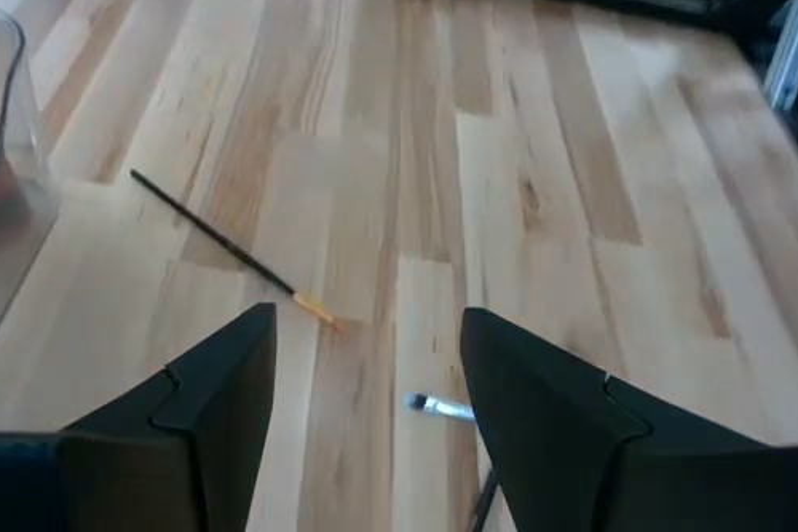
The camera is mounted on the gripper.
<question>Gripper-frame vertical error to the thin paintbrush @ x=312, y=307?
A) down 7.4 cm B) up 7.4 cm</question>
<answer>A</answer>
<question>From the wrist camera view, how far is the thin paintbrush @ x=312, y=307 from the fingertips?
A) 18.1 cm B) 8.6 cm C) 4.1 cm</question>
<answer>A</answer>
